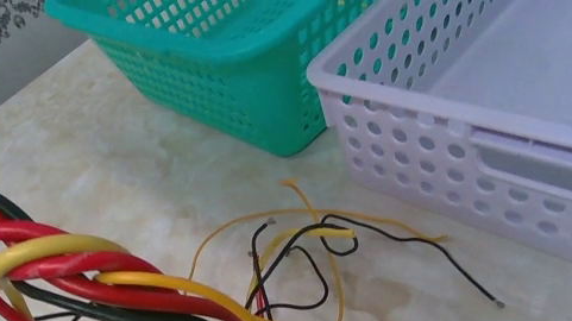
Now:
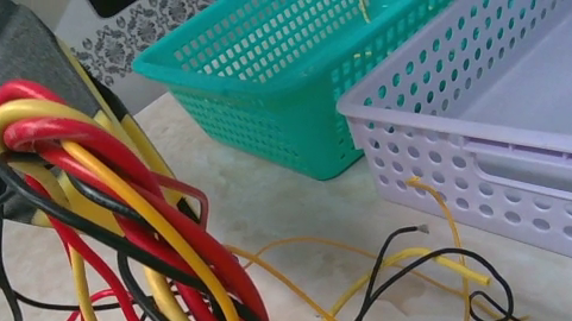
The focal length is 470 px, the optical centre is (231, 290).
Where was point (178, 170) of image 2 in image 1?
[110, 139]
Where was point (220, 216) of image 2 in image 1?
[164, 200]
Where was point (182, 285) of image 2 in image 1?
moved
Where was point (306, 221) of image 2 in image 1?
[266, 208]
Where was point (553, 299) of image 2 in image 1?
[557, 314]
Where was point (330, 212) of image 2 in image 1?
[293, 197]
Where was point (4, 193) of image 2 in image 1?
moved
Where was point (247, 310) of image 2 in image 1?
moved
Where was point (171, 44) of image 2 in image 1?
out of view
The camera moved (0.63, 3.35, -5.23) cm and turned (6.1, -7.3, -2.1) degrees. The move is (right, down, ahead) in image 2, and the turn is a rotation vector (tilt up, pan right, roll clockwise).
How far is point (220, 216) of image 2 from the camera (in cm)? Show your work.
Same point in image 1: (164, 200)
Lens distortion: small
With the camera's turn undone = (164, 200) rotated by (-6.1, 7.3, 2.1) degrees = (227, 250)
Shift in y = 250 - 216 = 34 px
Pixels from centre = 250 - 290 = -40 px
Depth = (focal length * move down - pixels from centre * move ahead) / shift = (470 * 3.35 - (-40) * (-5.23)) / 34 = (1574.5 - 209.2) / 34 = 1365.3 / 34 = 40.2 cm
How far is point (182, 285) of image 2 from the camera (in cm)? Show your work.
Same point in image 1: it moved, so can't triangulate
Depth by eye ~ 7.6 cm
